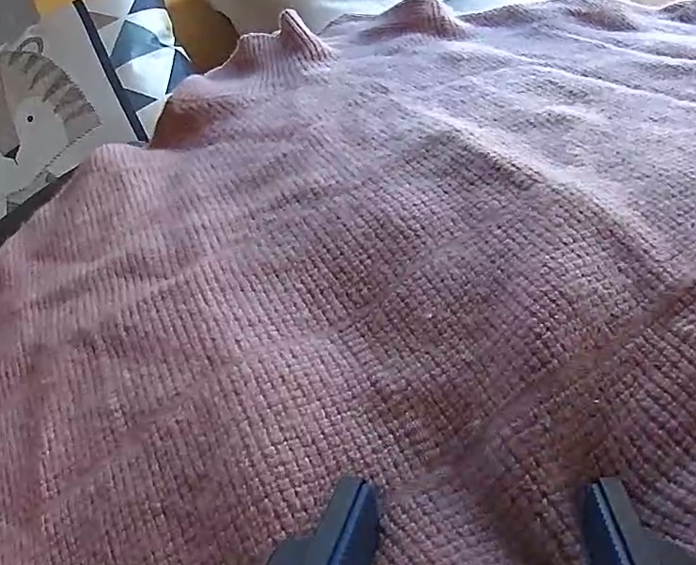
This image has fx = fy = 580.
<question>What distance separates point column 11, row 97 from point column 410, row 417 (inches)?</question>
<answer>Approximately 28.5 inches</answer>
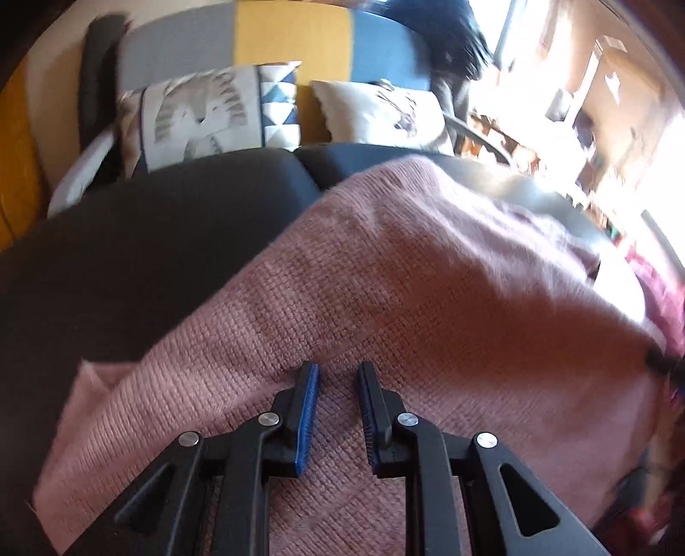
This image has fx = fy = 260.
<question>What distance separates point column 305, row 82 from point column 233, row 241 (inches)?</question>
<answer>Approximately 28.0 inches</answer>
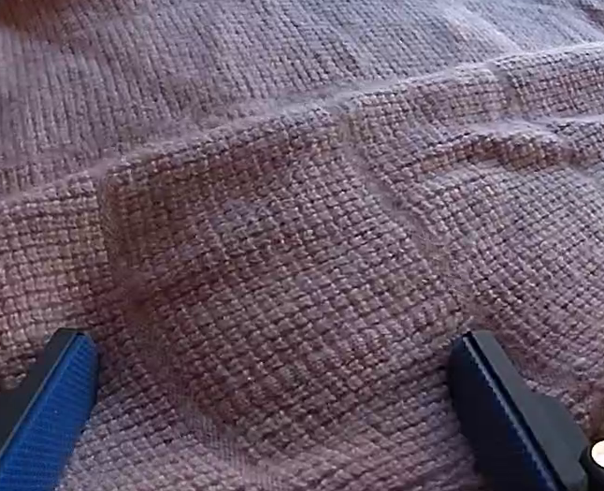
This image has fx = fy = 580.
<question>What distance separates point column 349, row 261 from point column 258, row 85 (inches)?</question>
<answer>Approximately 2.7 inches</answer>
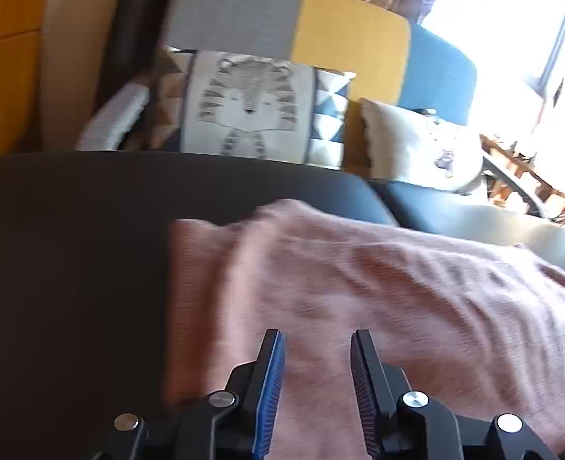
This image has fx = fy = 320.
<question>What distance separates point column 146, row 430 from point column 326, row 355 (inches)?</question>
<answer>Approximately 5.1 inches</answer>
